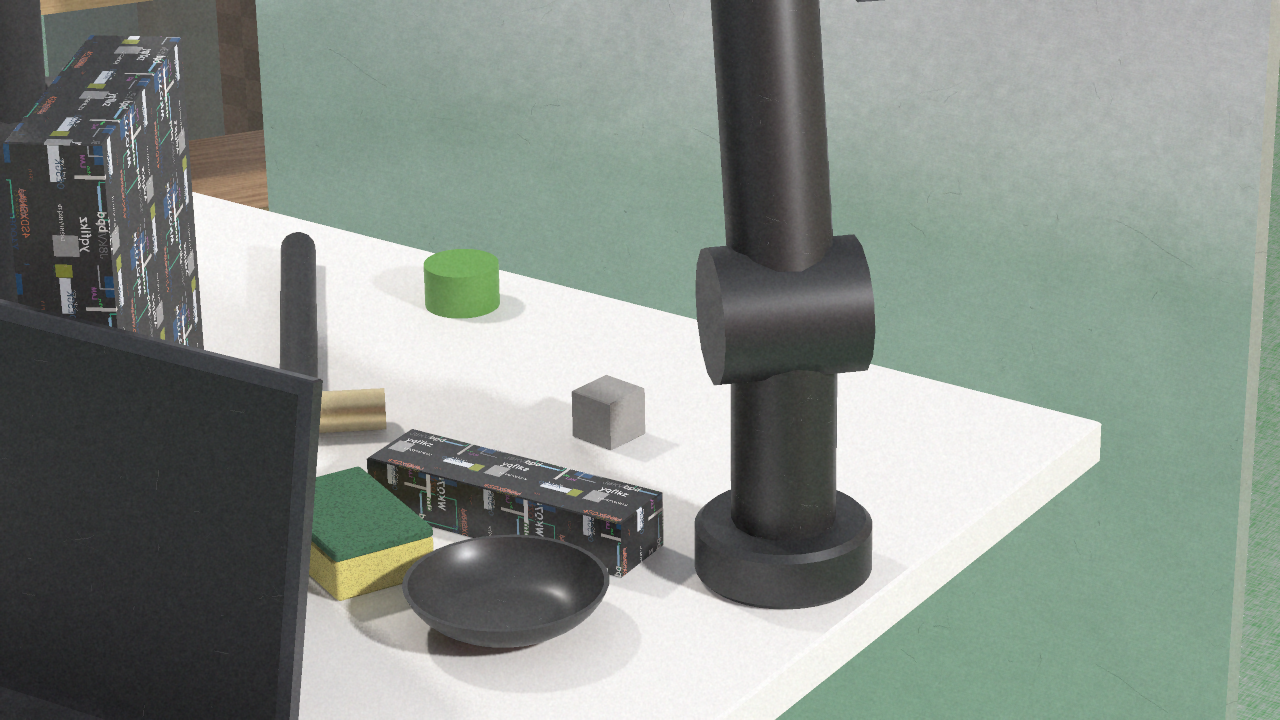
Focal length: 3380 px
The estimated depth of the cube seen at (608,412) from the camera is 2.1 m.
Checking the cylinder seen at (461,283) against the bowl seen at (506,589), the one with less depth is the bowl.
Relative to the camera, the sponge seen at (362,535) sits at a depth of 2.0 m.
From the viewpoint of this photo, the spot at pixel (742,511) is 1.9 m away.
The vector from the sponge seen at (362,535) to the bowl seen at (506,589) has a length of 0.1 m.
The straight-line distance between the spot at pixel (262,262) and the cylinder seen at (461,283) is 0.2 m.
Given the spot at pixel (816,434) and the spot at pixel (262,262), the farther one from the lens is the spot at pixel (262,262).
